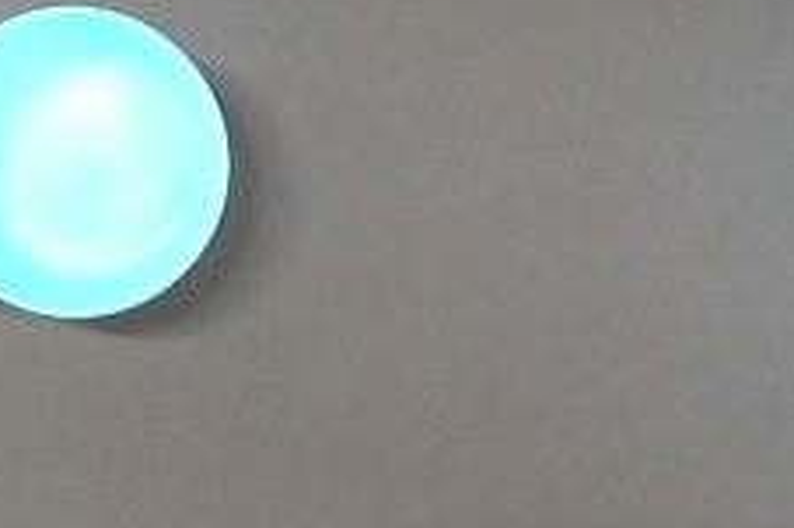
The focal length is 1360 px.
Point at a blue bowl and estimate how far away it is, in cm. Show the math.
Pixel: (75, 159)
Edge pixels: (75, 8), (75, 316)
Size in pixels = 316 − 8 = 308 px
Real size ≈ 12.3 cm
Depth = focal length × real size ÷ size in pixels = 1360 × 12.3 ÷ 308 = 54.3 cm
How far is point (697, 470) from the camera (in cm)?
57.8
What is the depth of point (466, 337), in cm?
57.4
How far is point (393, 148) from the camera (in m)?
0.57
